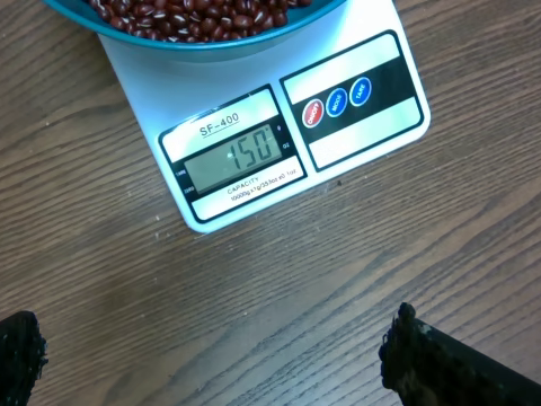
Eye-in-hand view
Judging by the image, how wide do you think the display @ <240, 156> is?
1.9 cm, roughly.
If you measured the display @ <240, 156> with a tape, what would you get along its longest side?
Estimated 5.2 cm.
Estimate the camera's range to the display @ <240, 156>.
Its depth is about 20.5 cm.
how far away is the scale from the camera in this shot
Around 20.3 cm.
